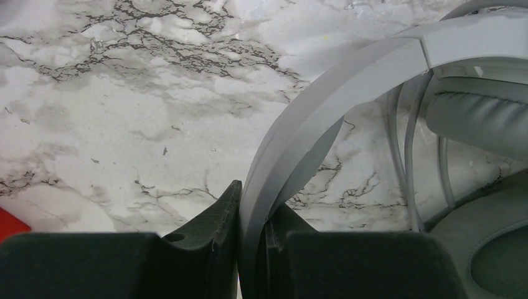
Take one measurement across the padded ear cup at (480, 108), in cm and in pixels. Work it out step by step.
True span ≈ 2.5 cm
Edges: (475, 145), (485, 79)
Apparent span = √((485 - 475)² + (145 - 79)²) = 67 px
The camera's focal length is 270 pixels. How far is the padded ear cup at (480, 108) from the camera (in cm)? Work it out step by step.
Distance from the camera = focal length · true span / apparent span = 270 · 2.5 / 67 = 10.1 cm
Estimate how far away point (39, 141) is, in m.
0.194
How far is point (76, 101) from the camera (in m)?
0.180
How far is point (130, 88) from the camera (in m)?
0.174
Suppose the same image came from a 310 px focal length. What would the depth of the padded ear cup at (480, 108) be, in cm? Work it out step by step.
Distance from the camera = focal length · true span / apparent span = 310 · 2.5 / 67 = 11.6 cm
